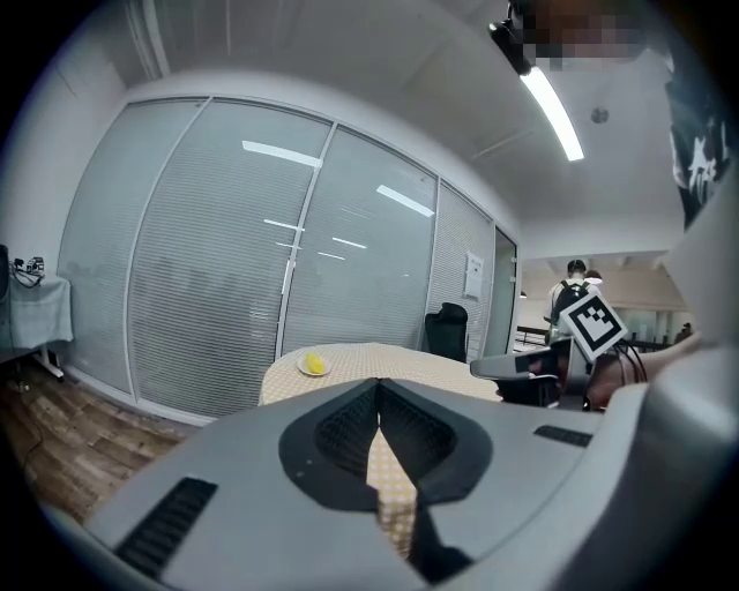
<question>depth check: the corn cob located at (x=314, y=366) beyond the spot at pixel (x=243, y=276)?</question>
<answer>No</answer>
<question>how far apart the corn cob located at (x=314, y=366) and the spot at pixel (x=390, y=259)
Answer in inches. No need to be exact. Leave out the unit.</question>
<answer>37</answer>
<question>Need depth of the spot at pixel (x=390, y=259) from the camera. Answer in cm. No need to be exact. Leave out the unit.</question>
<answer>128</answer>
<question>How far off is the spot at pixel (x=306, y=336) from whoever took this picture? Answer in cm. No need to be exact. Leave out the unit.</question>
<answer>104</answer>
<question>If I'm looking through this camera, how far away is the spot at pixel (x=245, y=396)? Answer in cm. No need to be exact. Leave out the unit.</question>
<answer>87</answer>
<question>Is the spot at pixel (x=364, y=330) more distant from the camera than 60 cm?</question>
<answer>Yes</answer>
